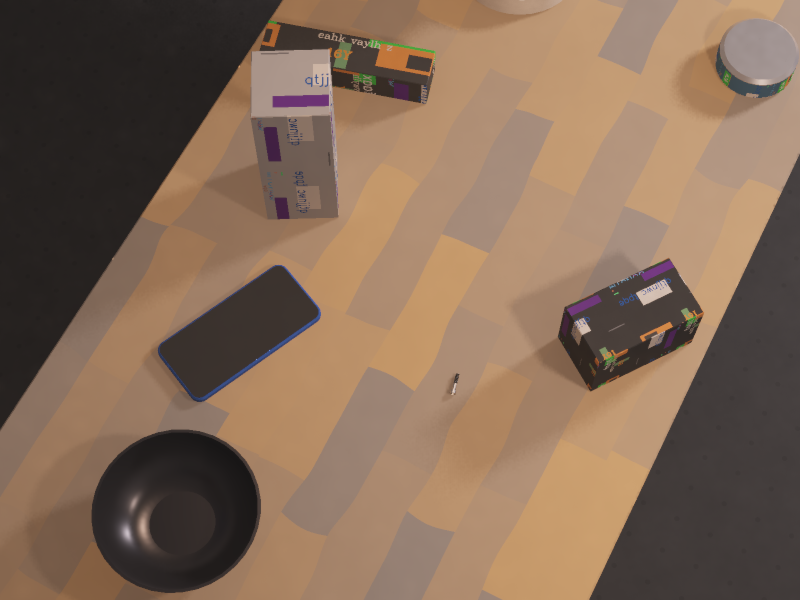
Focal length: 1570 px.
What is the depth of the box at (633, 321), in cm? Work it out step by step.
True size ≈ 13.4 cm
Edge pixels: (568, 353), (691, 293)
Size in pixels = √((691 - 568)² + (353 - 293)²) = 137 px
Depth = focal length × true size / size in pixels = 1570 × 13.4 / 137 = 153.6 cm
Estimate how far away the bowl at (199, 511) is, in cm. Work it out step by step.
True size ≈ 15.6 cm
Edge pixels: (92, 511), (260, 511)
Size in pixels = 260 - 92 = 168 px
Depth = focal length × true size / size in pixels = 1570 × 15.6 / 168 = 145.8 cm
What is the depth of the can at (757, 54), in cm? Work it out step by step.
True size ≈ 8.8 cm
Edge pixels: (744, 95), (769, 20)
Size in pixels = √((769 - 744)² + (95 - 20)²) = 79 px
Depth = focal length × true size / size in pixels = 1570 × 8.8 / 79 = 174.9 cm
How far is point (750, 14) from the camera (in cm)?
174.3
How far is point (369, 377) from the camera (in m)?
1.565
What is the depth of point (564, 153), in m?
1.670
